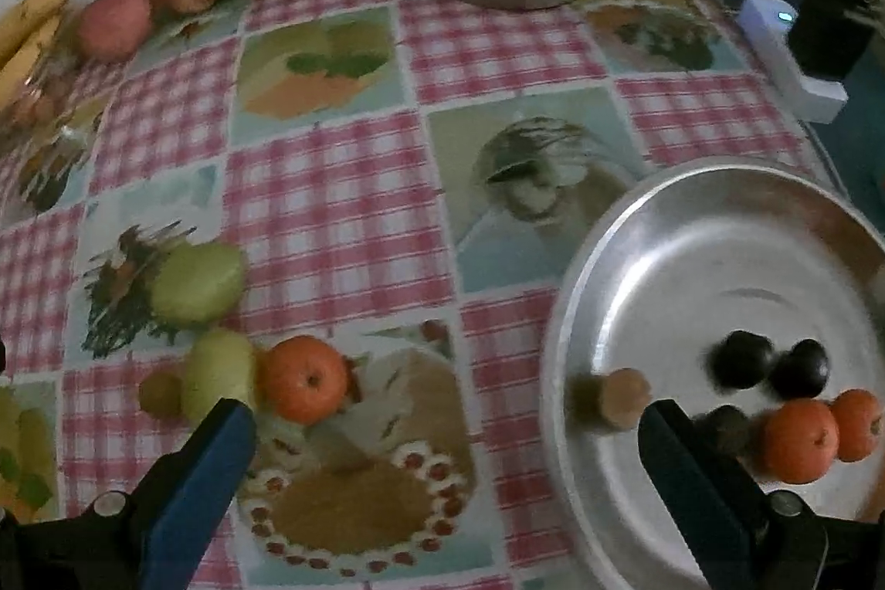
how wide the orange is? Answer: 0.039 m
What is the distance between the camera and the orange? Answer: 0.183 m
Tell me how far into the scene the plate sits, measured from the camera. Answer: 0.200 m
Tell me the distance from the viewpoint to the tablecloth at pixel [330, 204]. Answer: 0.249 m
